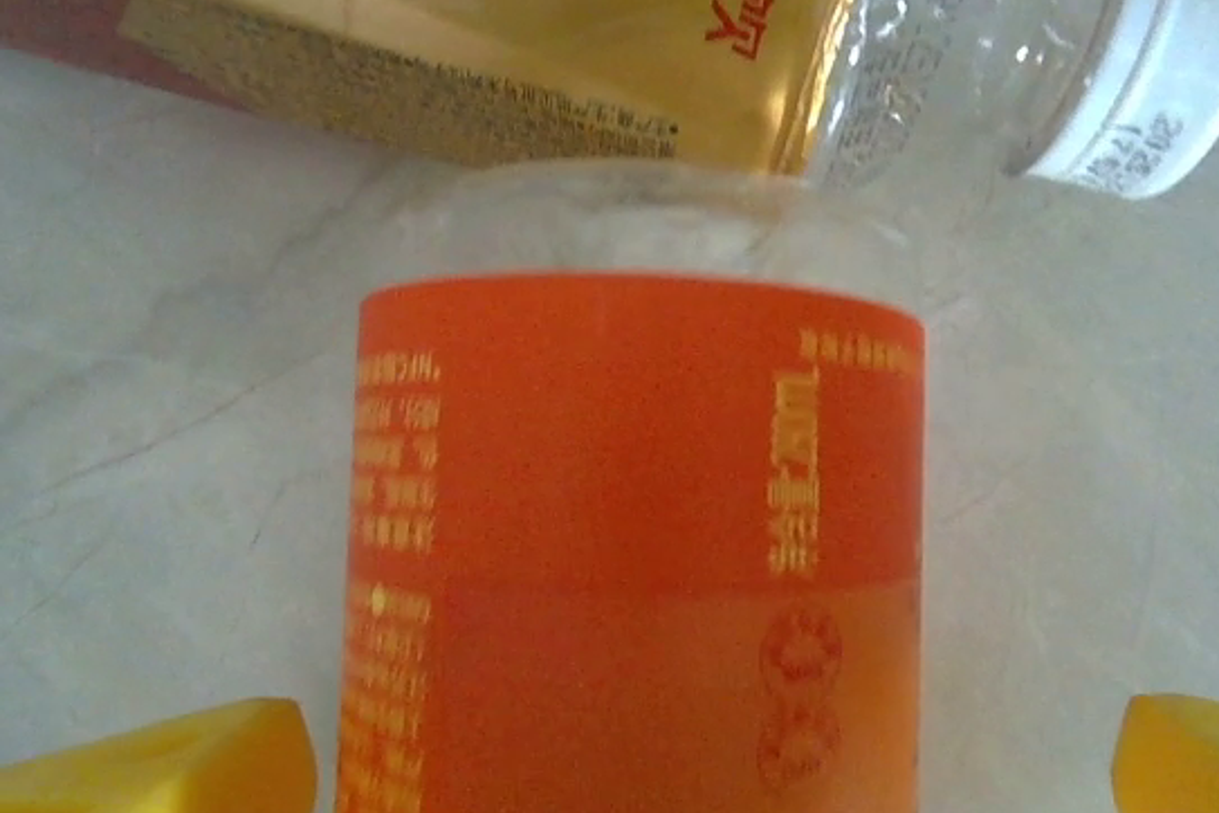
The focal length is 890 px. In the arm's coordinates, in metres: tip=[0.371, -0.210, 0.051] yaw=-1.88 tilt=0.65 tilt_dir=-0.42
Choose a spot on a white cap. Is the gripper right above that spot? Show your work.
White cap: pixel (1155, 61)
Where the gripper would land: (713, 745)
Gap right in the image: about 0.046 m
Gap up in the image: about 0.070 m
Image right, in the arm's axes = (cos(yaw), sin(yaw)) = (cos(-1.88), sin(-1.88)) = (-0.304, -0.953)
Image up, in the arm's axes = (-sin(yaw), cos(yaw)) = (0.953, -0.304)
Move = gap right * image right + gap up * image up = 0.046 * (-0.304, -0.953) + 0.070 * (0.953, -0.304) = (0.053, -0.065) m
New position = tip + move = (0.371, -0.210) + (0.053, -0.065) = (0.424, -0.275) m
Distance to move = sqrt(0.053^2 + (-0.065)^2) = 0.084 m
Lined up (within 0.02 m)? 0.084 >= 0.02, so no
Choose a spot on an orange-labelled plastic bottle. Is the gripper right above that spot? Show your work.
Orange-labelled plastic bottle: pixel (640, 632)
Where the gripper would land: (713, 745)
Gap right in the image: about -0.008 m
Gap up in the image: about 0.013 m
Image right, in the arm's axes = (cos(yaw), sin(yaw)) = (cos(-1.88), sin(-1.88)) = (-0.304, -0.953)
Image up, in the arm's axes = (-sin(yaw), cos(yaw)) = (0.953, -0.304)
Move = gap right * image right + gap up * image up = -0.008 * (-0.304, -0.953) + 0.013 * (0.953, -0.304) = (0.015, 0.004) m
New position = tip + move = (0.371, -0.210) + (0.015, 0.004) = (0.386, -0.206) m
Distance to move = sqrt(0.015^2 + 0.004^2) = 0.016 m
Lined up (within 0.02 m)? 0.016 < 0.02, so yes
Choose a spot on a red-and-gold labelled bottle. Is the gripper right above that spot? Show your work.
Red-and-gold labelled bottle: pixel (560, 5)
Where the gripper would land: (713, 745)
Gap right in the image: about -0.016 m
Gap up in the image: about 0.069 m
Image right, in the arm's axes = (cos(yaw), sin(yaw)) = (cos(-1.88), sin(-1.88)) = (-0.304, -0.953)
Image up, in the arm's axes = (-sin(yaw), cos(yaw)) = (0.953, -0.304)
Move = gap right * image right + gap up * image up = -0.016 * (-0.304, -0.953) + 0.069 * (0.953, -0.304) = (0.071, -0.006) m
New position = tip + move = (0.371, -0.210) + (0.071, -0.006) = (0.442, -0.216) m
Distance to move = sqrt(0.071^2 + (-0.006)^2) = 0.071 m
Lined up (within 0.02 m)? 0.071 >= 0.02, so no
